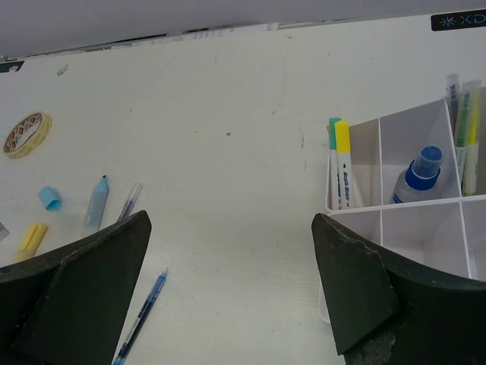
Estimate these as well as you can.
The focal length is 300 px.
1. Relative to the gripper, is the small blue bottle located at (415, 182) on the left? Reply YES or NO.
NO
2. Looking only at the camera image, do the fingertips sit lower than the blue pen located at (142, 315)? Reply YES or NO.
NO
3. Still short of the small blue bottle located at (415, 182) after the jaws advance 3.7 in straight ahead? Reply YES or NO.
NO
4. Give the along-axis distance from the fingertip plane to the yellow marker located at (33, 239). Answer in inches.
5.4
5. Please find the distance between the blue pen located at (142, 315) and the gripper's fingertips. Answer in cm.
27.5
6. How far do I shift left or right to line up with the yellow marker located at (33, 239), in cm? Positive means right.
-31.6
